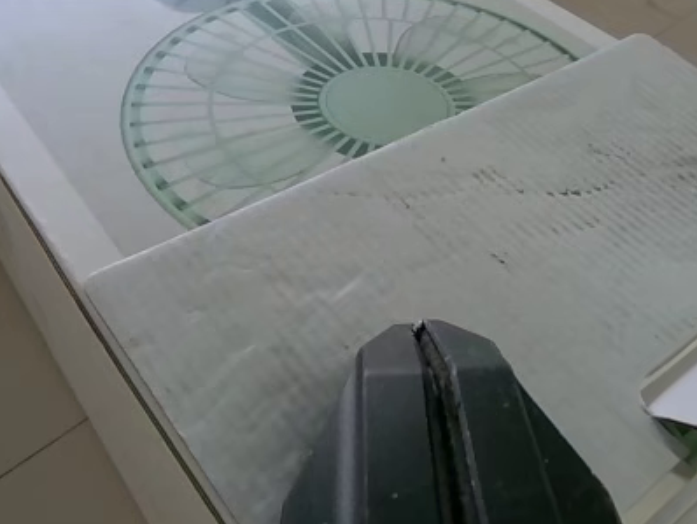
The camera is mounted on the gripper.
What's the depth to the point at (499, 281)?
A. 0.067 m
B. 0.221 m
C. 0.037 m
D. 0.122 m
D. 0.122 m
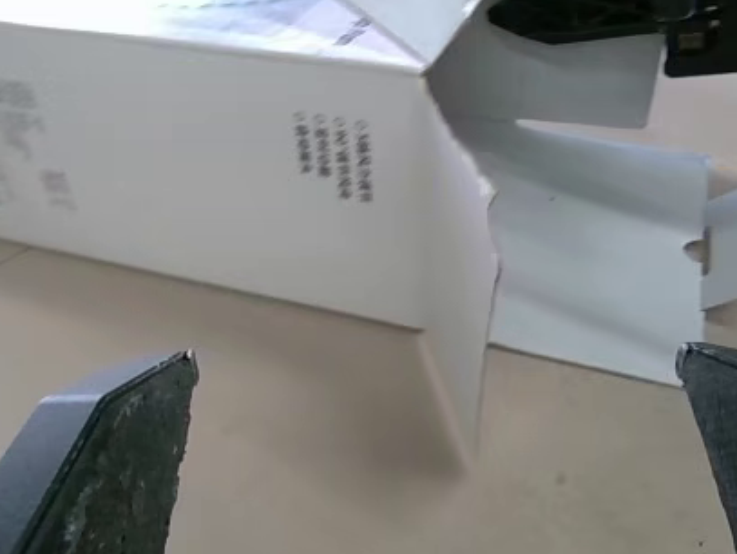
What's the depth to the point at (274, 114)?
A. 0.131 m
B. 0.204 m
B. 0.204 m
